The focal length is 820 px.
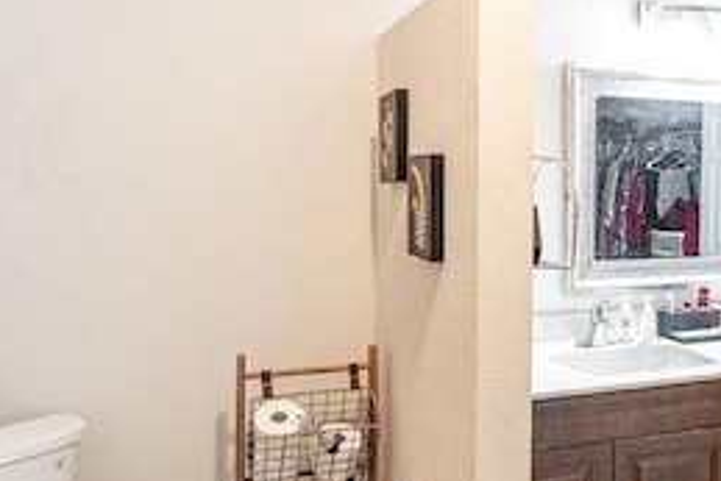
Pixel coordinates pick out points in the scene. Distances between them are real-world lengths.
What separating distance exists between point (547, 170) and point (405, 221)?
0.78m

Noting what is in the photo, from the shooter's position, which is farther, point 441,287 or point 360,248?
point 360,248

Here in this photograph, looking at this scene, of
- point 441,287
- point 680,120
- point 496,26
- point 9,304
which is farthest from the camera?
point 680,120

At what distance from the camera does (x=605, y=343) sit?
2.74 metres

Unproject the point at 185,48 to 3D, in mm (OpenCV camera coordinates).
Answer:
(-488, -566, 2492)

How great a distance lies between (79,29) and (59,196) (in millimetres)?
466

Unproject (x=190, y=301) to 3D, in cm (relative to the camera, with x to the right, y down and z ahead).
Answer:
(-47, 17, 254)

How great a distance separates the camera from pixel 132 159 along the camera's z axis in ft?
8.15

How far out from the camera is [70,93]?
2.44 m

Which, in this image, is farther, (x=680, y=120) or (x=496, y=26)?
(x=680, y=120)

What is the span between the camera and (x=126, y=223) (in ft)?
8.18

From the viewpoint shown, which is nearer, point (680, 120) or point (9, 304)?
point (9, 304)

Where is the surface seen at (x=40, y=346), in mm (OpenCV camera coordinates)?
(-836, 276, 2469)

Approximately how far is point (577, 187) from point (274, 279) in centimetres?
105

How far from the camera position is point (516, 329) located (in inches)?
68.8

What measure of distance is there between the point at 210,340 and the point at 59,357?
0.39 metres

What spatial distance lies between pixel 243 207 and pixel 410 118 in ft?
2.11

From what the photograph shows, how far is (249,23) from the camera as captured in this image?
2523 millimetres

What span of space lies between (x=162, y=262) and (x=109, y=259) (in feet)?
0.45

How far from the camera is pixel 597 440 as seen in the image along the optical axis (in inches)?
86.3

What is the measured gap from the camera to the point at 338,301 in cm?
263

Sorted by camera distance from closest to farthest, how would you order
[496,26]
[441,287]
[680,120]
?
1. [496,26]
2. [441,287]
3. [680,120]

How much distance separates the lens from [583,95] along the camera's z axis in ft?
9.10
